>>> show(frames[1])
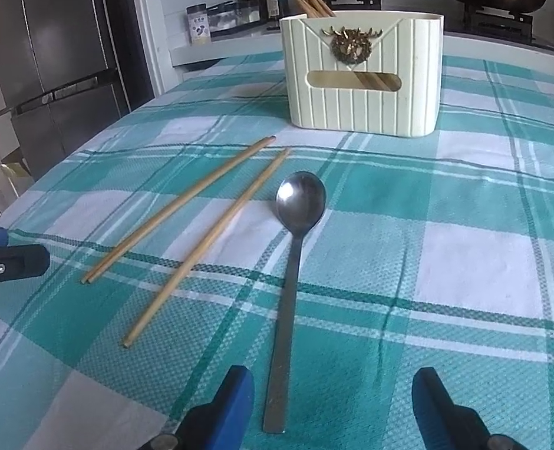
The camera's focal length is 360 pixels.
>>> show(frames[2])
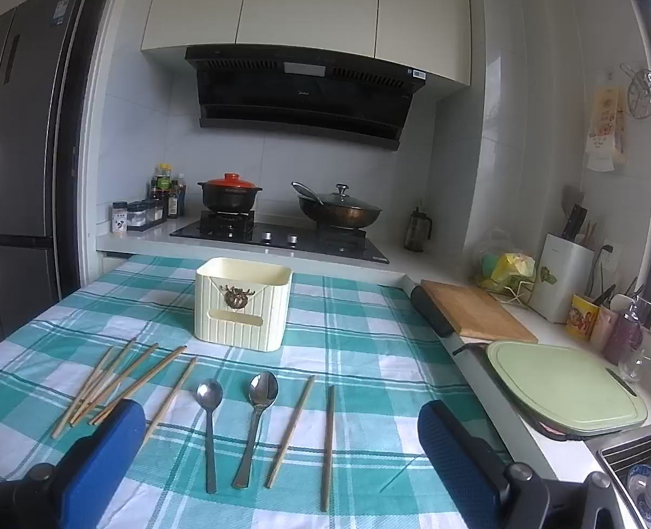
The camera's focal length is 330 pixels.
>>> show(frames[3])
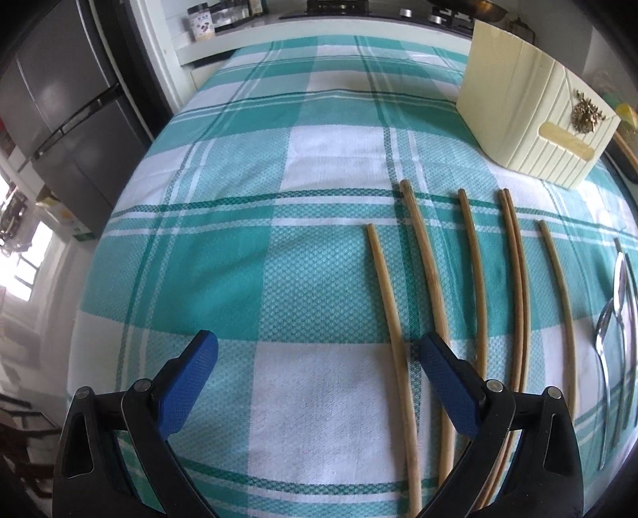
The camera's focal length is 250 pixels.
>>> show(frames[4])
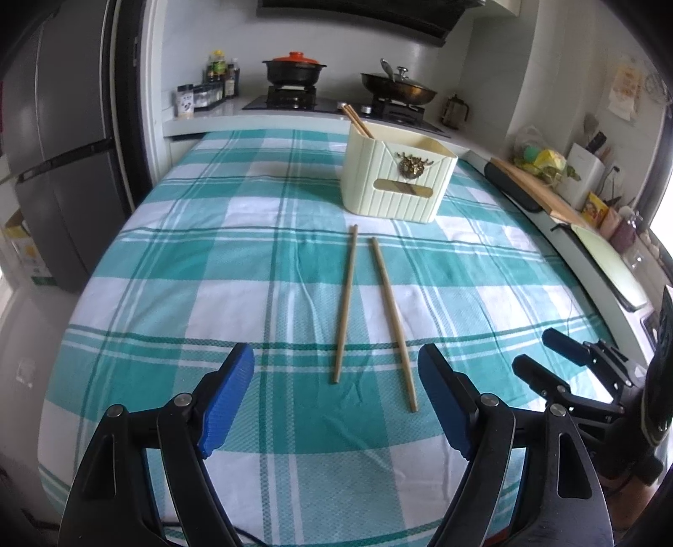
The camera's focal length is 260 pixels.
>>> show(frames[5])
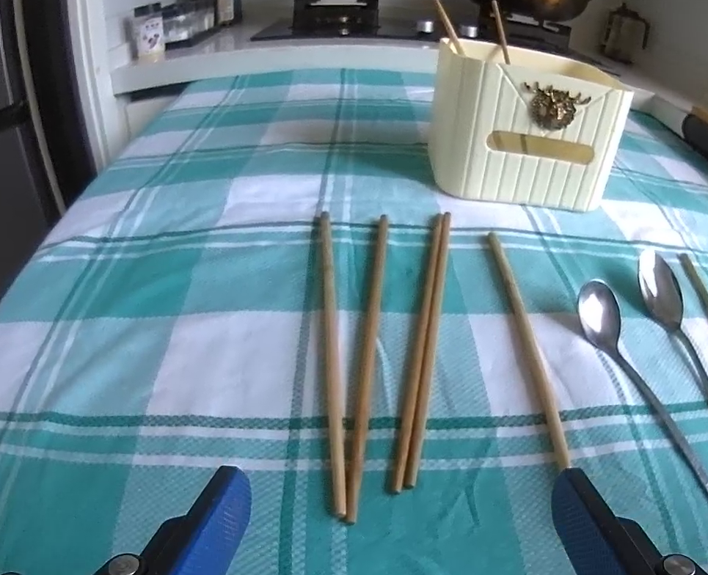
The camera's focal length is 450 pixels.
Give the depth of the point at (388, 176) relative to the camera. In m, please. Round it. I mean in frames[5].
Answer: 0.41 m
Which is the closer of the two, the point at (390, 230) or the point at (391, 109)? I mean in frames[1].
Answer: the point at (390, 230)
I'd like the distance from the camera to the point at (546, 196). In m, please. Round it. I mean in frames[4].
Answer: 0.52 m
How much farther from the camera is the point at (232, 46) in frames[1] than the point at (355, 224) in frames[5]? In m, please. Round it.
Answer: 0.48 m
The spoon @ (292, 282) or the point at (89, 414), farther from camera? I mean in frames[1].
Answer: the spoon @ (292, 282)
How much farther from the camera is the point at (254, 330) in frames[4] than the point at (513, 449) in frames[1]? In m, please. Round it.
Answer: 0.17 m
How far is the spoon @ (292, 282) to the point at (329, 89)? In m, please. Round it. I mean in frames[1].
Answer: 0.23 m
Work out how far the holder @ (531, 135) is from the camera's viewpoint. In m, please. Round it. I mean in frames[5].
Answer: 0.34 m
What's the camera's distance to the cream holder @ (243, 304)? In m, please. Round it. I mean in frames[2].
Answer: 0.53 m
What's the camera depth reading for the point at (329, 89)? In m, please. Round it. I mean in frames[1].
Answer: 0.35 m
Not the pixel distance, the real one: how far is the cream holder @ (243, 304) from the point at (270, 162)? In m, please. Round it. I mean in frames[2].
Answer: 1.08 m
